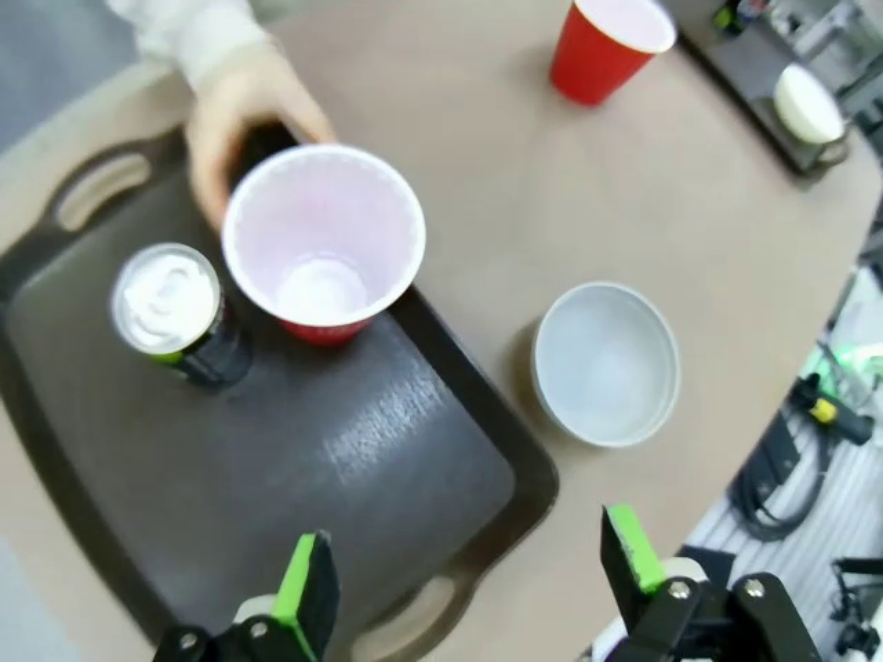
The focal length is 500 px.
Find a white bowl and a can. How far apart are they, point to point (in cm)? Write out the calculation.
White bowl: at (604, 362), depth ~ 34.7 cm
Can: at (173, 313), depth ~ 19.2 cm
Offset across the image ~ 23.6 cm
Depth offset = 34.7 - 19.2 = 15.5 cm
Distance = sqrt(offset across the image**2 + depth offset**2) = sqrt(23.6**2 + 15.5**2) = 28.2 cm
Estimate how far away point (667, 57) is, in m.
0.439
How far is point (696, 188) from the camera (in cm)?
41.0
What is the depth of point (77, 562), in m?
0.251
